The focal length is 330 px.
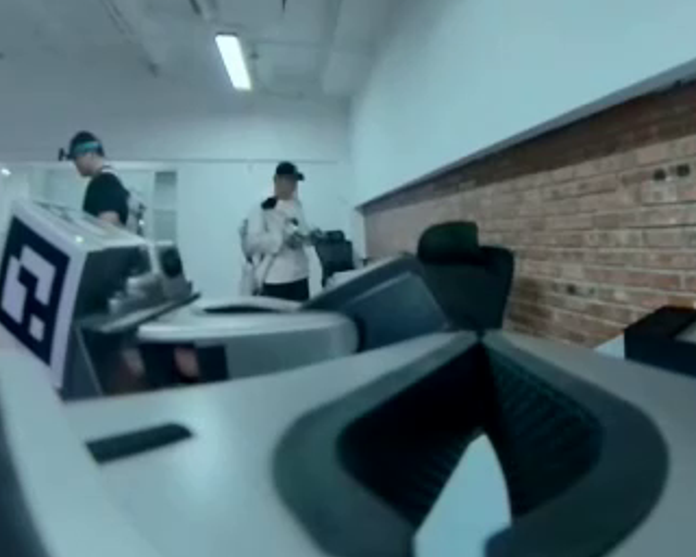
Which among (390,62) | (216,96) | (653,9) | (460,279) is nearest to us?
(653,9)

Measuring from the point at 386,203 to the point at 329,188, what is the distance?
145.0 centimetres

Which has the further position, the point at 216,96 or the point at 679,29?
the point at 216,96

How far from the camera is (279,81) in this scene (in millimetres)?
4036

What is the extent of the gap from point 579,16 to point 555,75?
187mm

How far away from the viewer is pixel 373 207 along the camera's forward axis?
388.1 centimetres

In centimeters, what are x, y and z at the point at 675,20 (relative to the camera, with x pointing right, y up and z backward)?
(60.2, 48.3, -27.6)

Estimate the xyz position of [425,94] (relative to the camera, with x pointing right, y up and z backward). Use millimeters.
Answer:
(376, 1023, -1630)

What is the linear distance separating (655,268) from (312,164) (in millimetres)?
4276

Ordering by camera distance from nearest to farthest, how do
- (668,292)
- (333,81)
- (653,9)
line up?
1. (653,9)
2. (668,292)
3. (333,81)

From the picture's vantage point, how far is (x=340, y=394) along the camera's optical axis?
0.261 feet

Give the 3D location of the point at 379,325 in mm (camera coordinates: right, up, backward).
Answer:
(15, -24, -178)

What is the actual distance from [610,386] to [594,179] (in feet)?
3.19

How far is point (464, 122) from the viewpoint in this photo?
1.24m

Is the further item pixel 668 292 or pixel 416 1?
pixel 416 1

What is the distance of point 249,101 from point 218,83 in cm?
49.4

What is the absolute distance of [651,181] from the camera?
547 millimetres

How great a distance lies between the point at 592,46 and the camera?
50.5 centimetres

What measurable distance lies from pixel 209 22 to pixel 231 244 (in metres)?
2.66

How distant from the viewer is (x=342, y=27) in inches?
102.69

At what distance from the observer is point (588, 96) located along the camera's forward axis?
568mm

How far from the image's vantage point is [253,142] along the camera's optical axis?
431.9 centimetres

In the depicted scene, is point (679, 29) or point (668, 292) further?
point (668, 292)
